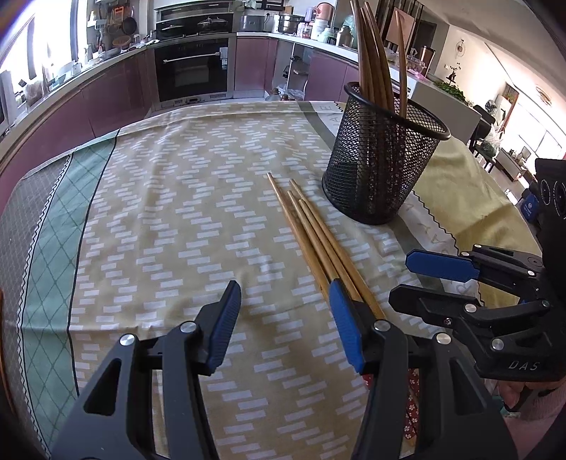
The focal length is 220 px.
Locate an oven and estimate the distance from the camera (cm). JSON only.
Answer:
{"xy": [193, 67], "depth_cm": 159.5}

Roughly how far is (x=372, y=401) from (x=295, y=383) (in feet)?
0.233

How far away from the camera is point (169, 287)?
4.86 inches

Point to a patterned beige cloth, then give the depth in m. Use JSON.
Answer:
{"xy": [177, 212], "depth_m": 0.160}

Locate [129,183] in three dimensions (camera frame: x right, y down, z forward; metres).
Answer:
(-0.153, -0.044, 0.172)

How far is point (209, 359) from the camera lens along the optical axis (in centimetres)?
6.3

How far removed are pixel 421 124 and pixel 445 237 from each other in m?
0.113

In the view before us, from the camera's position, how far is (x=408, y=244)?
0.169 meters

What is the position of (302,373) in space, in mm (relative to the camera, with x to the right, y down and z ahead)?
(10, 82, 104)

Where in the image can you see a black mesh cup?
(382, 163)

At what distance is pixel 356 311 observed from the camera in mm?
87

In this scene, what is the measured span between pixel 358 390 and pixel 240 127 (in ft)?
0.947

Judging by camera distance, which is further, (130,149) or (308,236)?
(130,149)

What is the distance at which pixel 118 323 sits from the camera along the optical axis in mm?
100

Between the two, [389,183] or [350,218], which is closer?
[389,183]

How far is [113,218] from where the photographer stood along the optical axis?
14.6 cm

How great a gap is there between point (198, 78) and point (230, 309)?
2425 millimetres

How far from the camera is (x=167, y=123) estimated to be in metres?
0.236

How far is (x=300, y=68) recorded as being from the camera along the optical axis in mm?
1311

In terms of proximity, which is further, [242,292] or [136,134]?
[136,134]
